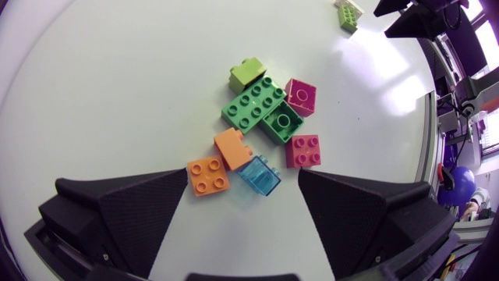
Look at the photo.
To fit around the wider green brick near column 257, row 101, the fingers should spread 31 mm.
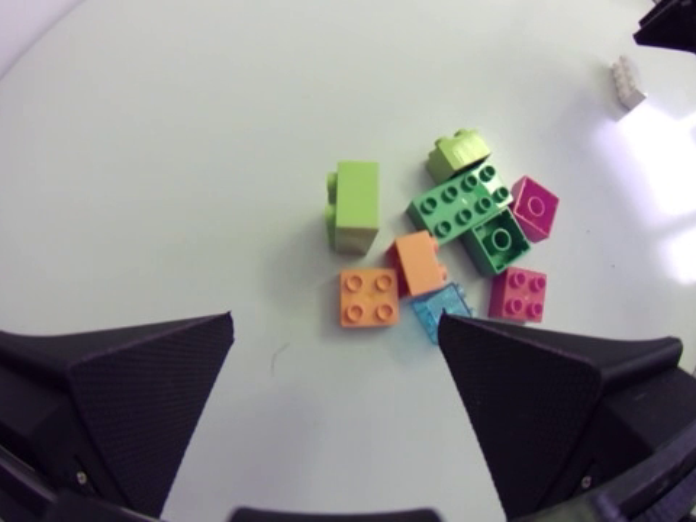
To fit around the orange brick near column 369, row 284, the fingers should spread 31 mm.
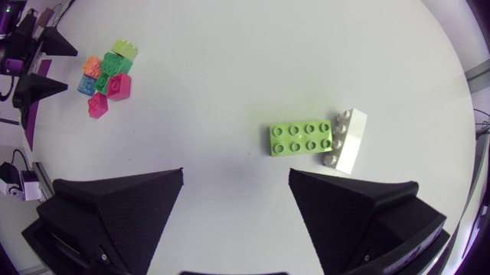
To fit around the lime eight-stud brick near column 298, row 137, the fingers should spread 29 mm.
